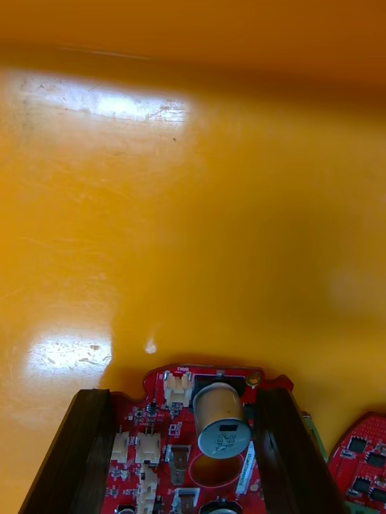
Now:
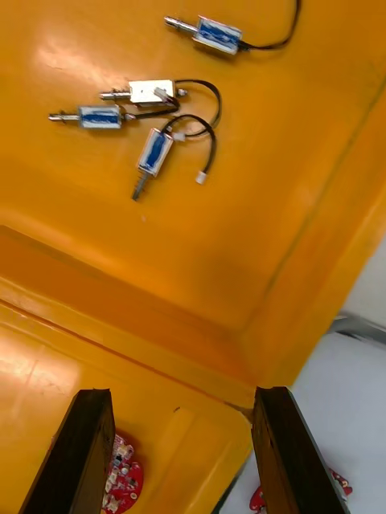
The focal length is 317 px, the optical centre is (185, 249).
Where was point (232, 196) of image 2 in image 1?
out of view
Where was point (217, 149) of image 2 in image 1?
out of view
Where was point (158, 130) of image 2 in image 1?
out of view
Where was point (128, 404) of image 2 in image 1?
out of view
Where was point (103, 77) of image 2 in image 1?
out of view
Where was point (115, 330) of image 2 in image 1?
out of view
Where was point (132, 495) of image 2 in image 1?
out of view
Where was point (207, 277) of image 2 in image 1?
out of view
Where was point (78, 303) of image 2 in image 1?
out of view
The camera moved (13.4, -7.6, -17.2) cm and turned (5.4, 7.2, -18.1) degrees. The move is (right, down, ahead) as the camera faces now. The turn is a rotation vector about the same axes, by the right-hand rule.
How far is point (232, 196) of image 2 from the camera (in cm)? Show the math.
Same point in image 1: out of view, so can't triangulate
Depth ≈ 24.2 cm
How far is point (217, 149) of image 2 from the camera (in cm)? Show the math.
Same point in image 1: out of view, so can't triangulate
Depth ≈ 23.5 cm
